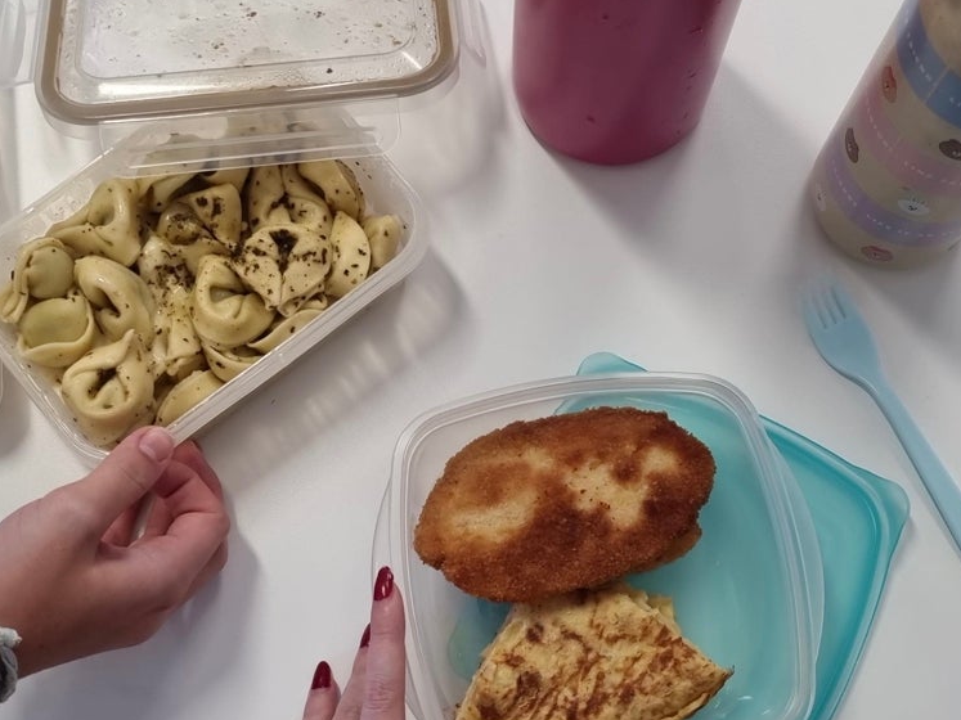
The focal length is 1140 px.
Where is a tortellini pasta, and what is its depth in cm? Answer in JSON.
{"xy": [187, 284], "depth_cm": 46.9}
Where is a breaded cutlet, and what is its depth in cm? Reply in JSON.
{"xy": [564, 503], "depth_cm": 41.9}
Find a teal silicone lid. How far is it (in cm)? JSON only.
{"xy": [847, 607], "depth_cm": 43.4}
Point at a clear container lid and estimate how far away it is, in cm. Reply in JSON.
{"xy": [246, 18], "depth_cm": 45.2}
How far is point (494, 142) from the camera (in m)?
0.501
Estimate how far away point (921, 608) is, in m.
0.436
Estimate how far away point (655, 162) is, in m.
0.497
